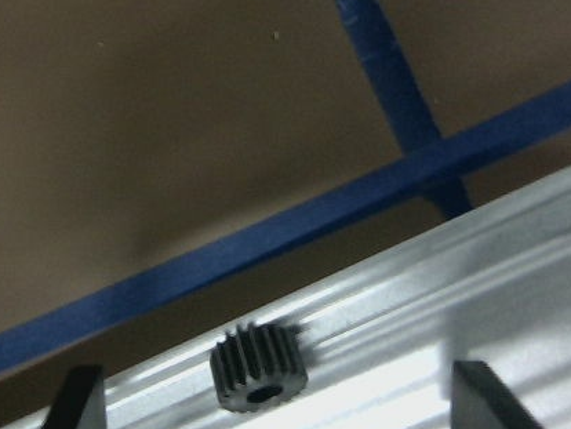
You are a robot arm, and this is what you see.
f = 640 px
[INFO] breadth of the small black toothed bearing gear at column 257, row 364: 2.2 cm
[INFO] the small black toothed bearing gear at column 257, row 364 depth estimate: 15.2 cm
